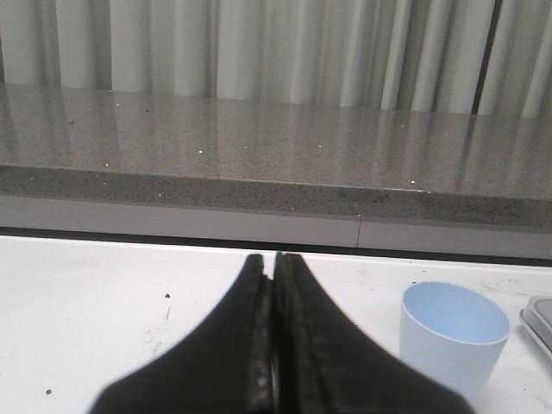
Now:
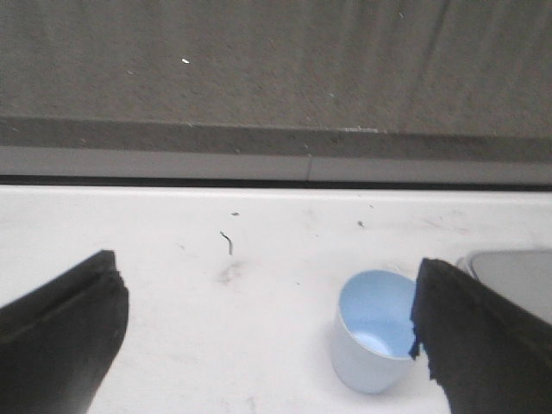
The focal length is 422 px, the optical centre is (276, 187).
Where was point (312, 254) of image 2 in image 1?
[367, 302]
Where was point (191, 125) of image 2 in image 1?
[252, 182]
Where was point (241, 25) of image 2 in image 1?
[292, 132]
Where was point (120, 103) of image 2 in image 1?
[192, 167]
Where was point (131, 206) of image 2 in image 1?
[190, 258]
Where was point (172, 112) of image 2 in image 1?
[236, 173]
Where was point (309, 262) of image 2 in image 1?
[364, 309]
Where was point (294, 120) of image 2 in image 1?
[344, 182]
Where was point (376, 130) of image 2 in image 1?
[421, 191]
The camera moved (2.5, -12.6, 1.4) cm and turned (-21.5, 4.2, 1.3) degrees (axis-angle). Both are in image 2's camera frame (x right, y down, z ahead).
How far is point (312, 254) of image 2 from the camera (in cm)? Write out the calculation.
Match in image 1: (367, 302)
Lens distortion: small
Corrected for the turn = (367, 302) rotated by (21.5, -4.2, -1.3) degrees = (333, 139)
Disparity in y = 139 - 254 = -115 px
Pixels from centre = 139 - 187 = -48 px
Depth = (focal length * move down - pixels from centre * move ahead) / disparity = (422 * (-12.6) - (-48) * 1.4) / (-115) = (-5317.2 - (-67.2)) / (-115) = -5250 / (-115) = 45.7 cm
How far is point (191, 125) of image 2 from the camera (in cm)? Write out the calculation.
Match in image 1: (252, 182)
Lens distortion: small
Corrected for the turn = (252, 182) rotated by (21.5, -4.2, -1.3) degrees = (215, 15)
Disparity in y = 15 - 125 = -110 px
Pixels from centre = 15 - 187 = -172 px
Depth = (focal length * move down - pixels from centre * move ahead) / disparity = (422 * (-12.6) - (-172) * 1.4) / (-110) = (-5317.2 - (-240.8)) / (-110) = -5076.4 / (-110) = 46.1 cm
